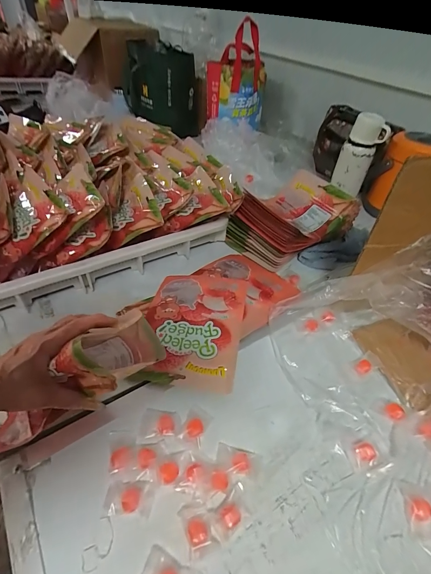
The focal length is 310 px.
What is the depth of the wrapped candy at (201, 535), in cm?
31.2
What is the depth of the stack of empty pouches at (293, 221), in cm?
64.1
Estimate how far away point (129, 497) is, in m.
0.32
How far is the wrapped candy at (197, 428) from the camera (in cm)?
38.4
